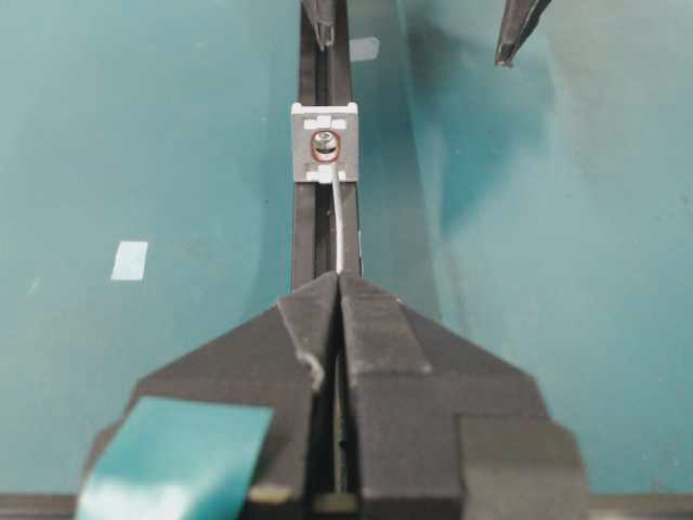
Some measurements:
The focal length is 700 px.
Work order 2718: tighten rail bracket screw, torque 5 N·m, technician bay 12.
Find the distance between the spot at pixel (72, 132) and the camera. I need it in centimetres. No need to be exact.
Approx. 29 centimetres.

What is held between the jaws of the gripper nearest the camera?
A thin, pale metal rod

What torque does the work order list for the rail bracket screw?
The work order lists a torque of 5 N·m.

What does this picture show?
A dark gripper works above a teal surface, with a thin pale rod between its jaws reaching toward a small silver bracket and screw on a dark rail.

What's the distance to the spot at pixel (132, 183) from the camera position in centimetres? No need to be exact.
Approx. 27 centimetres.

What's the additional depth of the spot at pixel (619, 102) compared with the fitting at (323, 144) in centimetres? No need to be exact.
Approx. 10 centimetres.

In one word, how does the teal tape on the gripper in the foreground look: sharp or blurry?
Blurry

